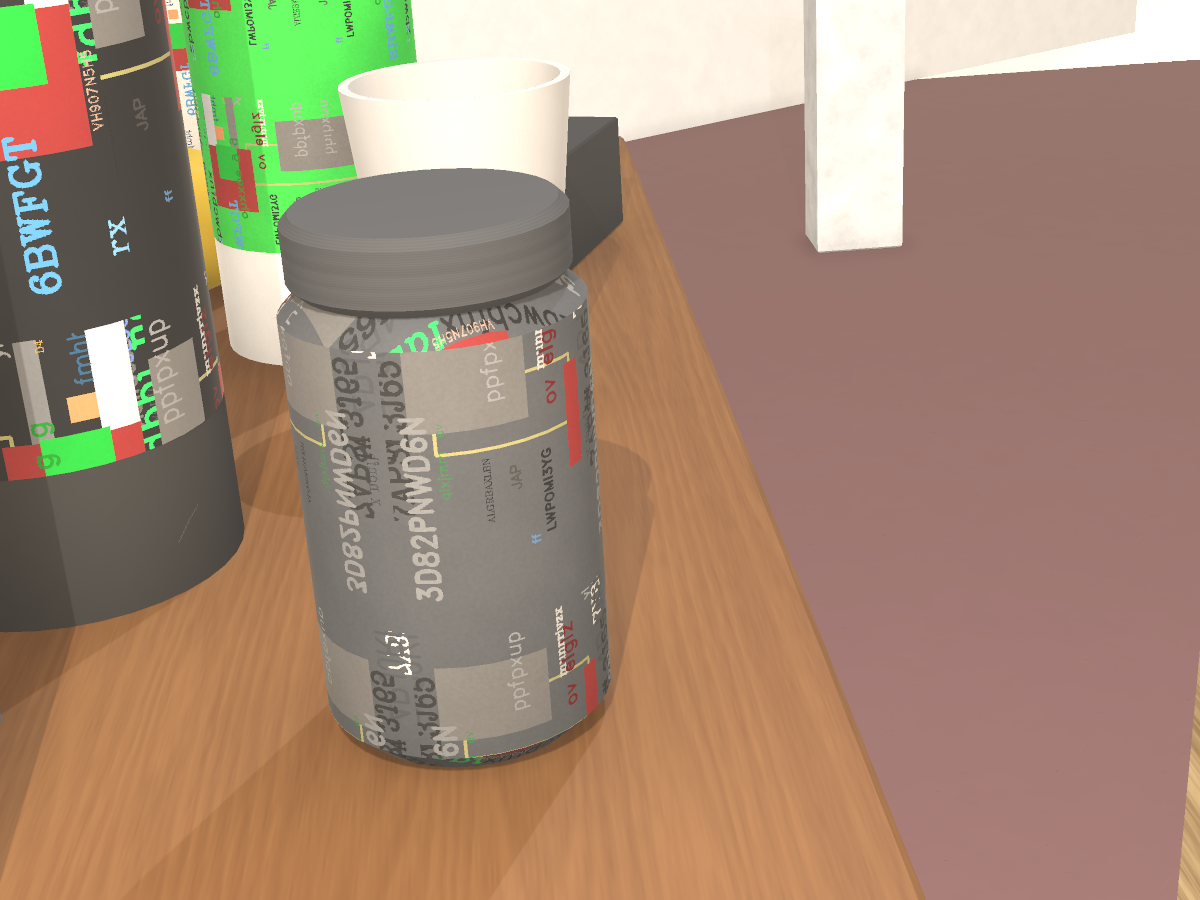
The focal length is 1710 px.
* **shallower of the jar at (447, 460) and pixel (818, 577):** the jar at (447, 460)
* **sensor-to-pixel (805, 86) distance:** 3.477 metres
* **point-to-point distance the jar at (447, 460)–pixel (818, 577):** 1.888 metres
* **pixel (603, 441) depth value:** 0.506 metres
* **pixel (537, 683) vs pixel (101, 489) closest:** pixel (537, 683)
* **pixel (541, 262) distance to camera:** 0.316 metres
